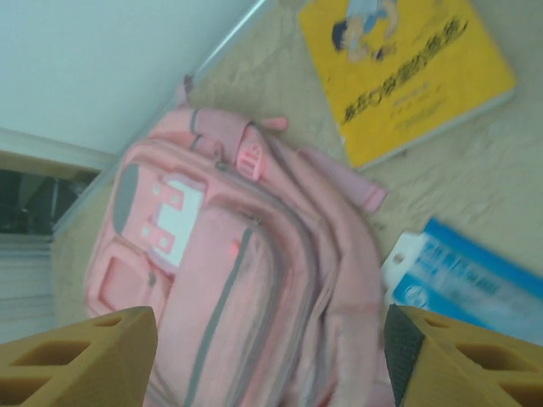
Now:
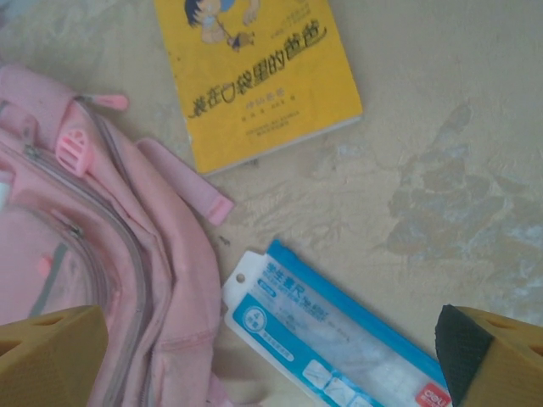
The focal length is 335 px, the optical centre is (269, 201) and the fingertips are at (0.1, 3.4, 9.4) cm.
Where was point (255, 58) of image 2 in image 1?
[399, 64]
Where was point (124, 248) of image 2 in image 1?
[294, 232]
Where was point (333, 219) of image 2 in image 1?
[492, 194]
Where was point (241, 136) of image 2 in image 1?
[390, 130]
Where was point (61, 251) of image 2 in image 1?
[247, 235]
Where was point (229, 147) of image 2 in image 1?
[379, 141]
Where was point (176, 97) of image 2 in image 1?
[329, 109]
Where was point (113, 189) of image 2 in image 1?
[282, 187]
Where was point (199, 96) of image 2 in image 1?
[349, 105]
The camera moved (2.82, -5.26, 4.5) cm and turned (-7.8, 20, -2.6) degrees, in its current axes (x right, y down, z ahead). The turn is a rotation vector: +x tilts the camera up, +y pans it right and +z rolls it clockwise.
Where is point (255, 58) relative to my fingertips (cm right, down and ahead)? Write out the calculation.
Match in image 1: (399, 64)
Lens distortion: small
Corrected for the turn = (399, 64) rotated by (7.8, -20, 2.6) degrees = (287, 23)
Shift in y = 23 - 58 = -35 px
Pixels from centre = 23 - 201 = -178 px
Depth = (focal length * move down - pixels from centre * move ahead) / shift = (335 * (-5.26) - (-178) * 4.5) / (-35) = (-1762.1 - (-801)) / (-35) = -961.1 / (-35) = 27.5 cm
Right of the camera = (x - centre x) * depth / focal length = (255 - 269) * 27.5 / 335 = -1.1 cm
Down from the camera = (y - centre y) * depth / focal length = (58 - 201) * 27.5 / 335 = -11.7 cm
From the fingertips = (right, down, depth) - fingertips = (-1.1, -11.7, 27.5) - (0.1, 3.4, 9.4) = (-1.2, -15.1, 18.1) cm
If I closed now, would that point be between the fingertips? no
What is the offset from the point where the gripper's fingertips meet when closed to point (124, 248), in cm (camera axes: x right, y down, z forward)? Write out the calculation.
Match in image 1: (294, 232)
Lens distortion: small
Corrected for the turn = (294, 232) rotated by (7.8, -20, 2.6) degrees = (174, 185)
Shift in y = 185 - 248 = -63 px
Pixels from centre = 185 - 201 = -16 px
Depth = (focal length * move down - pixels from centre * move ahead) / shift = (335 * (-5.26) - (-16) * 4.5) / (-63) = (-1762.1 - (-72)) / (-63) = -1690.1 / (-63) = 26.8 cm
Right of the camera = (x - centre x) * depth / focal length = (124 - 269) * 26.8 / 335 = -11.6 cm
Down from the camera = (y - centre y) * depth / focal length = (248 - 201) * 26.8 / 335 = 3.8 cm
From the fingertips = (right, down, depth) - fingertips = (-11.6, 3.8, 26.8) - (0.1, 3.4, 9.4) = (-11.7, 0.4, 17.4) cm
If I closed now, would that point be between the fingertips? no
